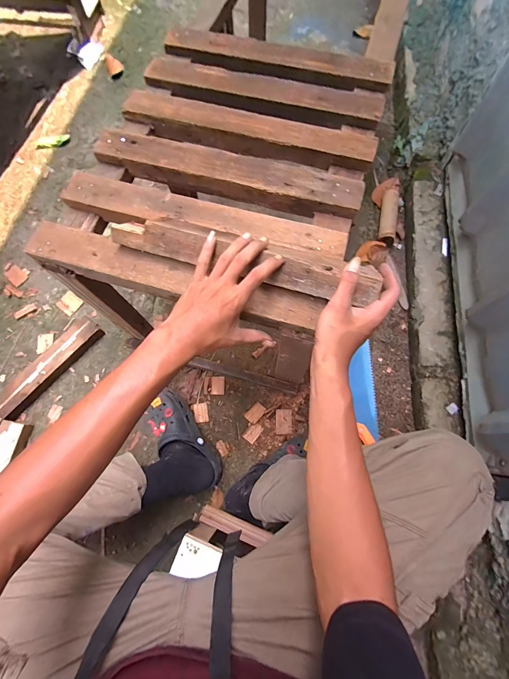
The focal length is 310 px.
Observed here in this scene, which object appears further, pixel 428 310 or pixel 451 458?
pixel 428 310

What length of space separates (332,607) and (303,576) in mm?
115

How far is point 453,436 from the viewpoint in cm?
42.3

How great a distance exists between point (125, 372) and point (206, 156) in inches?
15.25

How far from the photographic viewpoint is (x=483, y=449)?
25.19 inches

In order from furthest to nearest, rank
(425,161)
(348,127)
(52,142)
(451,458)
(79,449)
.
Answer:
1. (52,142)
2. (425,161)
3. (348,127)
4. (451,458)
5. (79,449)

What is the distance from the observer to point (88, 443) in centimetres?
30.1

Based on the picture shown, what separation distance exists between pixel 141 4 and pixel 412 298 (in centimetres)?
181.2

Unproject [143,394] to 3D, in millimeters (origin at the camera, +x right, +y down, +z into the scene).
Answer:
(-121, 60, 334)

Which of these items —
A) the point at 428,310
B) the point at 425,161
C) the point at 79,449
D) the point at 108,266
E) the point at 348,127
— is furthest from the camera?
the point at 425,161

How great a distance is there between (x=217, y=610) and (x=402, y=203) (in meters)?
1.15

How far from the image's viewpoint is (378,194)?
1013mm

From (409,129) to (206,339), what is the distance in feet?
3.66

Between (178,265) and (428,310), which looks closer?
(178,265)

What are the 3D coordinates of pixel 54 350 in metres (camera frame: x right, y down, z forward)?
(-0.532, 0.028, 0.813)

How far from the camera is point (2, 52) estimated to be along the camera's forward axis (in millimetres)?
1316

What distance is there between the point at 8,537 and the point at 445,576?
0.47 meters

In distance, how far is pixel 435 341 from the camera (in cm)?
79.4

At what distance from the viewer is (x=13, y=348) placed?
0.86 m

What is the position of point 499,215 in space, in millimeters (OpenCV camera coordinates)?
(531, -269, 661)

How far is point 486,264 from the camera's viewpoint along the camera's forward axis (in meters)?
0.68

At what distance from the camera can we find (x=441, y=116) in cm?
97.7

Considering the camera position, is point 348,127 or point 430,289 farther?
point 430,289
